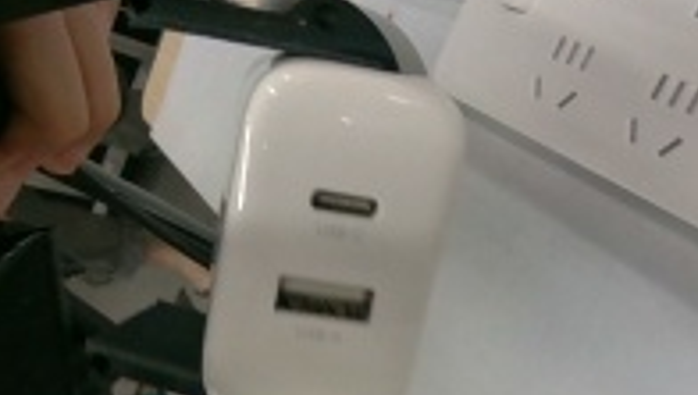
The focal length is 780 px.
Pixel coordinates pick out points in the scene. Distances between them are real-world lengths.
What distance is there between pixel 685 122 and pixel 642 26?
36 mm

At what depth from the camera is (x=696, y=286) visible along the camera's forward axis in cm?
23.9

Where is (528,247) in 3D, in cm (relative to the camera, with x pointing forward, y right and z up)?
(29.1, 6.7, -1.9)

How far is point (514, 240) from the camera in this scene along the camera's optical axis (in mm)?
297

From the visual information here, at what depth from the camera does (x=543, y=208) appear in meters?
0.29

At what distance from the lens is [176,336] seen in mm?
131

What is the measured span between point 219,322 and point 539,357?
189mm

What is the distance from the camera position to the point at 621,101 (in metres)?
0.24

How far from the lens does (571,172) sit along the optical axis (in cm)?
28.4

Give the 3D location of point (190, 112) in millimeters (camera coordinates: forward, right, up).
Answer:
(538, -109, 58)

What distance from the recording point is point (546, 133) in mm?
261

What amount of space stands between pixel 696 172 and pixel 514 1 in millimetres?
99

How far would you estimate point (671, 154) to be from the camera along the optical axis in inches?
8.85

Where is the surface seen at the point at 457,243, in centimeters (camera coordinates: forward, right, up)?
(31.9, 4.4, -1.9)

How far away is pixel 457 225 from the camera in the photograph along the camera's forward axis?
32.1 centimetres
